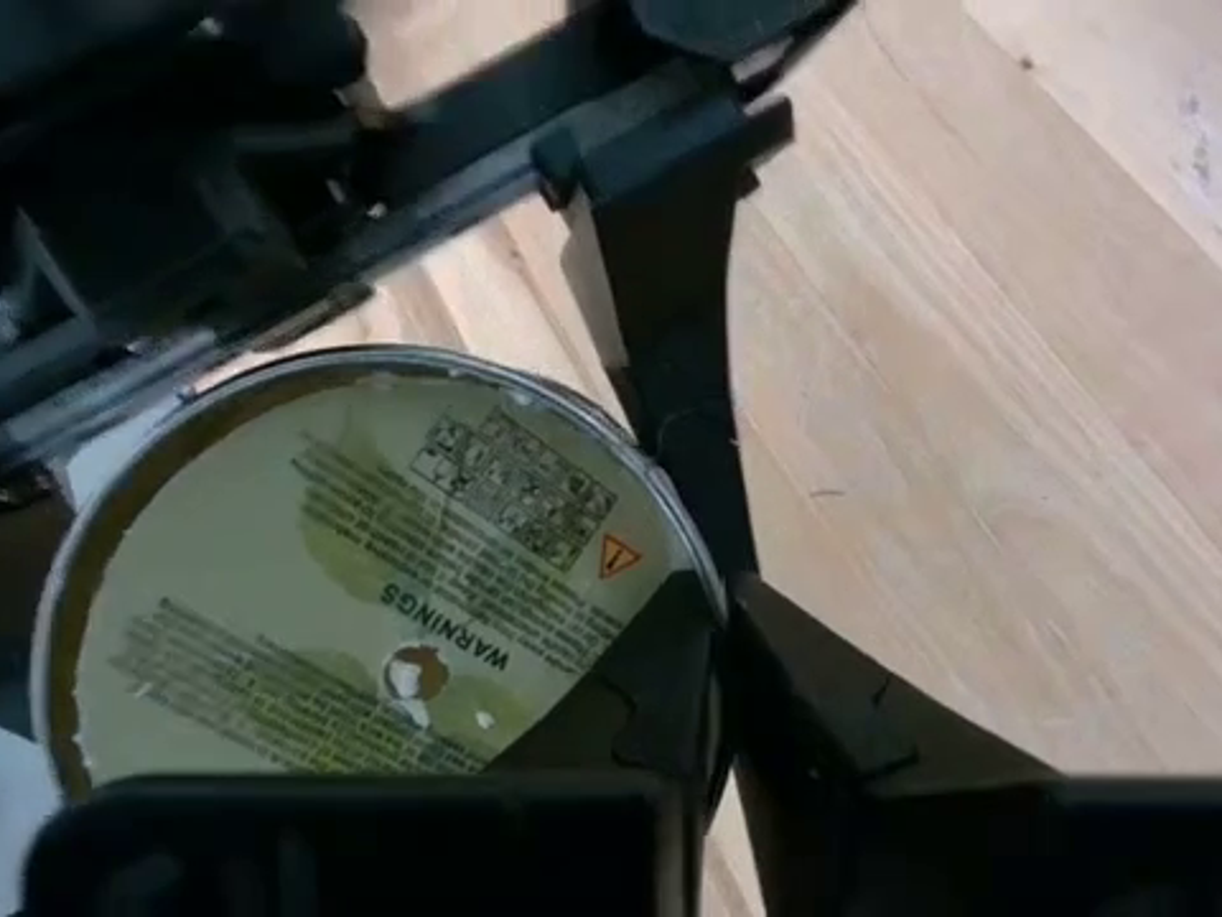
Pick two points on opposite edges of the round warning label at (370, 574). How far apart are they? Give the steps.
Real span ≈ 7.4 cm
Edge pixels: (100, 581), (678, 568)
Apparent span = sqrt((678 - 100)^2 + (581 - 568)^2) = 578 px
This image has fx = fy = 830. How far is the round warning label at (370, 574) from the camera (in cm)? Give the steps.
Depth = focal length * real span / apparent span = 830 * 7.4 / 578 = 10.6 cm
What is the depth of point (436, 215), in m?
0.113
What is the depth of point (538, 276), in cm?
38.0
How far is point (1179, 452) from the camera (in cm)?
24.0
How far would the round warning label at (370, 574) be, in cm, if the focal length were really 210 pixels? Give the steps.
Depth = focal length * real span / apparent span = 210 * 7.4 / 578 = 2.7 cm
